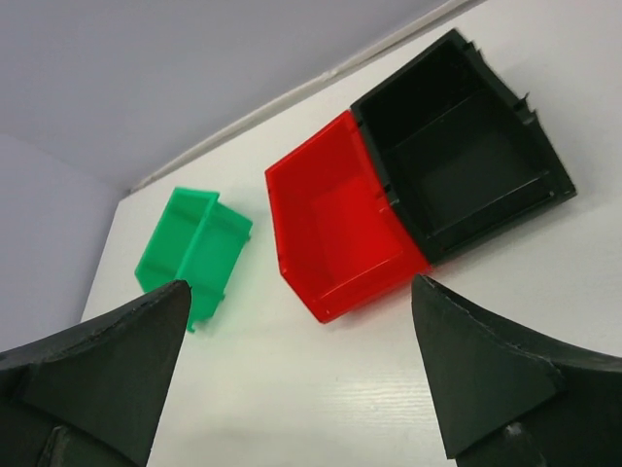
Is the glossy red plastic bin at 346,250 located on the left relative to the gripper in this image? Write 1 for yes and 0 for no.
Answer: 0
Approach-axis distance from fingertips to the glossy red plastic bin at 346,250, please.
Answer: 7.0 in.
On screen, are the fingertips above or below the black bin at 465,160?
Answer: Below.
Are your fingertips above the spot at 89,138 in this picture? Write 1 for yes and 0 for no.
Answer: 0.
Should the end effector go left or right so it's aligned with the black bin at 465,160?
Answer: Right.
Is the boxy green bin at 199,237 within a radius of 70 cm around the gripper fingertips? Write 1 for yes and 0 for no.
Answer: 1
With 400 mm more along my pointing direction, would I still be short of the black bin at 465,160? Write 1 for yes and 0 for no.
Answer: 0
